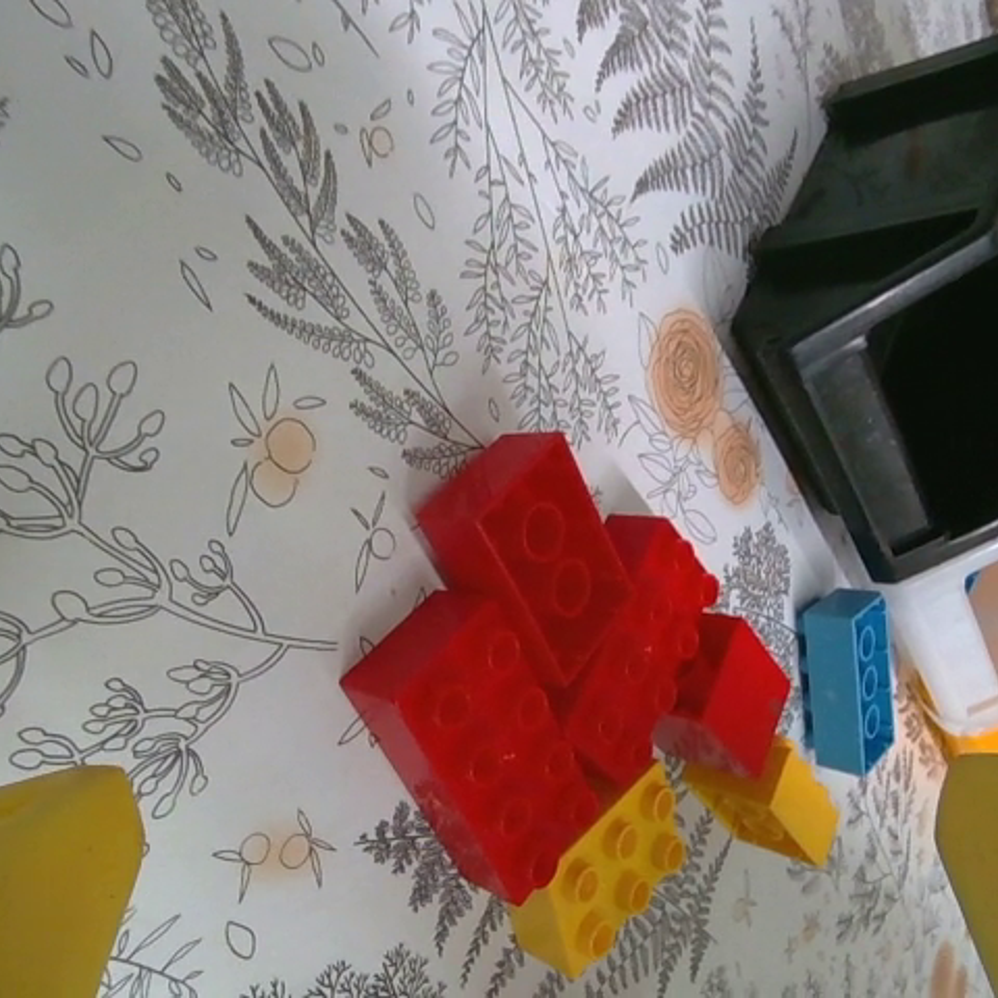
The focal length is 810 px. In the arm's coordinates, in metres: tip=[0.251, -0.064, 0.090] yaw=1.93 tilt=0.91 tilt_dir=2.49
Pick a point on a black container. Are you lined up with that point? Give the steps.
Black container: pixel (915, 331)
Where the gripper would land if lowered straight down: (221, 689)
Gap right in the picture ≈ 0.313 m
Gap up in the picture ≈ 0.102 m
Picture right, in the arm's axes = (cos(yaw), sin(yaw)) = (cos(1.93), sin(1.93)) = (-0.352, 0.936)
Picture up, in the arm's axes = (-sin(yaw), cos(yaw)) = (-0.936, -0.352)
Move = gap right × picture right + gap up × picture up = 0.313 × (-0.352, 0.936) + 0.102 × (-0.936, -0.352) = (-0.206, 0.257) m
Target = tip + move = (0.251, -0.064) + (-0.206, 0.257) = (0.045, 0.193) m
Length of the move = √((-0.206)² + 0.257²) = 0.329 m
Lined up (within 0.02 m)? 0.329 ≥ 0.02, so no
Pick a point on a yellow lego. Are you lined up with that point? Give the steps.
Yellow lego: pixel (606, 882)
Where the gripper would land if lowered straight down: (221, 689)
Gap right in the picture ≈ 0.086 m
Gap up in the picture ≈ -0.061 m
Picture right, in the arm's axes = (cos(yaw), sin(yaw)) = (cos(1.93), sin(1.93)) = (-0.352, 0.936)
Picture up, in the arm's axes = (-sin(yaw), cos(yaw)) = (-0.936, -0.352)
Move = gap right × picture right + gap up × picture up = 0.086 × (-0.352, 0.936) + (-0.061) × (-0.936, -0.352) = (0.027, 0.102) m
Target = tip + move = (0.251, -0.064) + (0.027, 0.102) = (0.278, 0.038) m
Length of the move = √(0.027² + 0.102²) = 0.106 m
Lined up (within 0.02 m)? 0.106 ≥ 0.02, so no
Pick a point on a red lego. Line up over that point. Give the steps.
Red lego: pixel (512, 529)
Where the gripper would land if lowered straight down: (221, 689)
Gap right in the picture ≈ 0.053 m
Gap up in the picture ≈ 0.027 m
Picture right, in the arm's axes = (cos(yaw), sin(yaw)) = (cos(1.93), sin(1.93)) = (-0.352, 0.936)
Picture up, in the arm's axes = (-sin(yaw), cos(yaw)) = (-0.936, -0.352)
Move = gap right × picture right + gap up × picture up = 0.053 × (-0.352, 0.936) + 0.027 × (-0.936, -0.352) = (-0.044, 0.040) m
Target = tip + move = (0.251, -0.064) + (-0.044, 0.040) = (0.207, -0.024) m
Length of the move = √((-0.044)² + 0.040²) = 0.059 m
Already lined up (within 0.02 m)? 0.059 ≥ 0.02, so no
